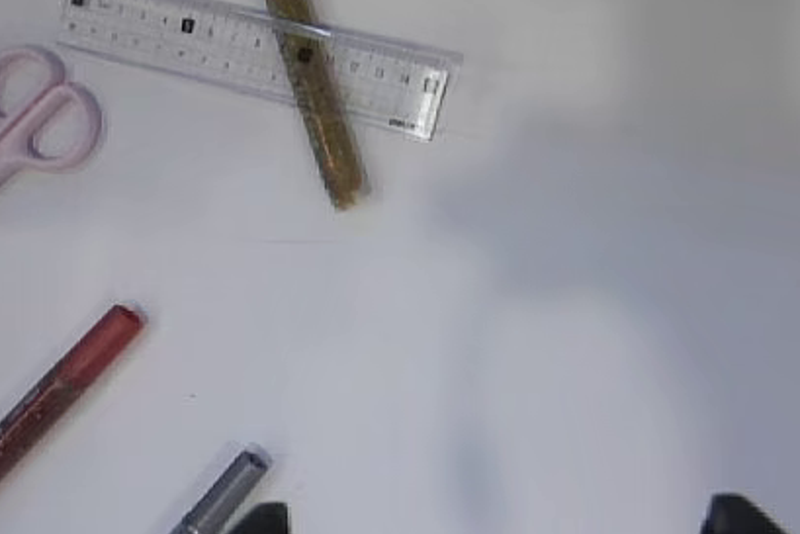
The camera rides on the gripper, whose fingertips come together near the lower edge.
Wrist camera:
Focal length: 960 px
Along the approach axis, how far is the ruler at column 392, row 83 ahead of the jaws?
It's 24.7cm.

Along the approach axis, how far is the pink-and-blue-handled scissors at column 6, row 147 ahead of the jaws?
It's 26.9cm.

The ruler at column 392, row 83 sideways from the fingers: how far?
Best guess: 3.0cm to the left.

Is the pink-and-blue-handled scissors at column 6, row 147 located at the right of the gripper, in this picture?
no

